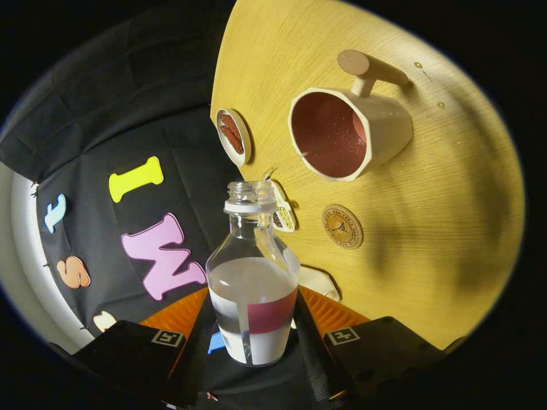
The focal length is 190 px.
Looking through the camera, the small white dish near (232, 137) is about 56.6 cm away.
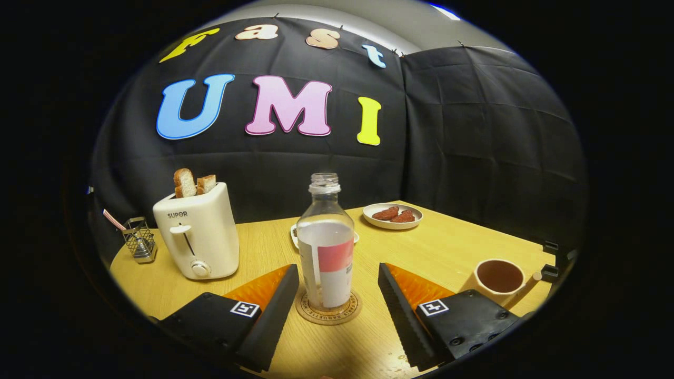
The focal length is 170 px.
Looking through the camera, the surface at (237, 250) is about 28.3 cm away.
